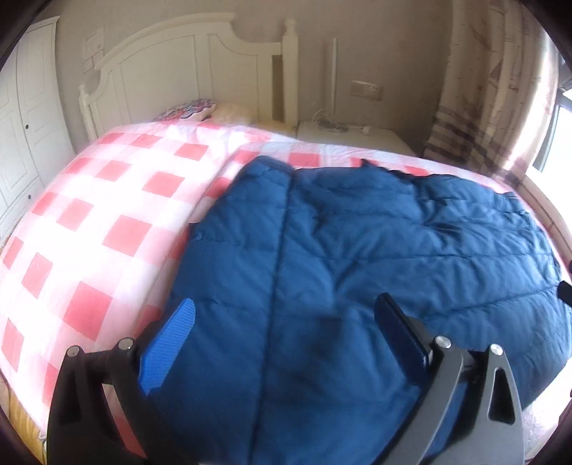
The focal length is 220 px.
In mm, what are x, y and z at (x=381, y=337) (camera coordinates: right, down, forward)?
(63, 67, 125)

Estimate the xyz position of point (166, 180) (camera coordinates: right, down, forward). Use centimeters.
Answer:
(-18.9, -8.8, 30.7)

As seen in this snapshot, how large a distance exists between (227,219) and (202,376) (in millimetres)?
129

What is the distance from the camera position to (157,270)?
8.29 inches

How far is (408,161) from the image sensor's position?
397 mm

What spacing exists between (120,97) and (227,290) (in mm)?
1516

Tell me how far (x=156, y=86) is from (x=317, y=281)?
1.336 meters

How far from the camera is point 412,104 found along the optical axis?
879mm

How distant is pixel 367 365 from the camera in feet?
0.371

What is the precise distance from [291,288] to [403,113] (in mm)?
1211

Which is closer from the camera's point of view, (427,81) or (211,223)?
(211,223)

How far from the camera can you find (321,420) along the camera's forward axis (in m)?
0.090

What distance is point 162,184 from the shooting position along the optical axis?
0.981ft

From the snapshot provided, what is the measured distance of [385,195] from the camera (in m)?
0.212

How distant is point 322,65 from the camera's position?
2.678 feet

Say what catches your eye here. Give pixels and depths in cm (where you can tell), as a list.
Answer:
- white wardrobe (25, 125)
- white headboard (186, 64): 78.9 cm
- sleeve (250, 214): 19.4 cm
- big blue quilted jacket (375, 257): 16.7 cm
- pink-and-white checked quilt (107, 200): 24.6 cm

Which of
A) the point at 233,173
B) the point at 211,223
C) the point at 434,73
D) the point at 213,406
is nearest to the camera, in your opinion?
the point at 213,406

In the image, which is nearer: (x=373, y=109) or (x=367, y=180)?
(x=367, y=180)
